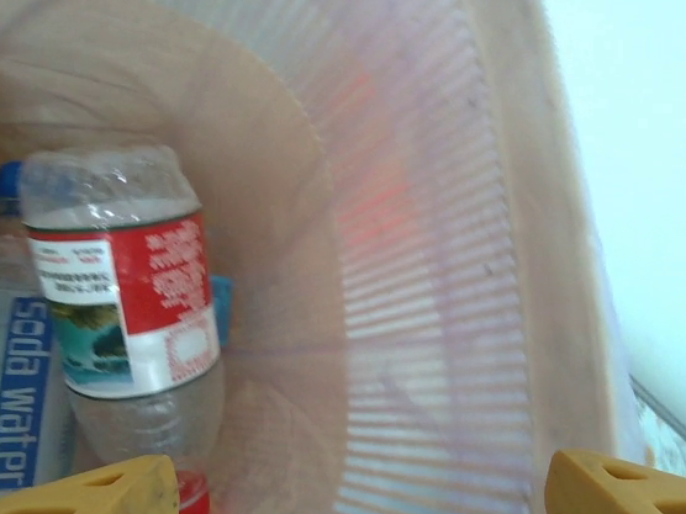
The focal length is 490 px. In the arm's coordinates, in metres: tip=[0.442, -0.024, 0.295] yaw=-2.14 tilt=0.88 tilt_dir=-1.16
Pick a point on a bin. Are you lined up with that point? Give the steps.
Bin: pixel (374, 148)
Spot straight below the gripper: (188, 449)
Offset right in the picture ≈ 0.047 m
Offset up in the picture ≈ 0.116 m
Picture right, in the arm's axes = (cos(yaw), sin(yaw)) = (cos(-2.14), sin(-2.14)) = (-0.539, -0.842)
Picture up, in the arm's axes = (-sin(yaw), cos(yaw)) = (0.842, -0.539)
Move = offset right × picture right + offset up × picture up = 0.047 × (-0.539, -0.842) + 0.116 × (0.842, -0.539) = (0.072, -0.102) m
Target = tip + move = (0.442, -0.024) + (0.072, -0.102) = (0.514, -0.126) m
Distance to move = √(0.072² + (-0.102)²) = 0.125 m
Lined up (within 0.02 m)? 0.125 ≥ 0.02, so no
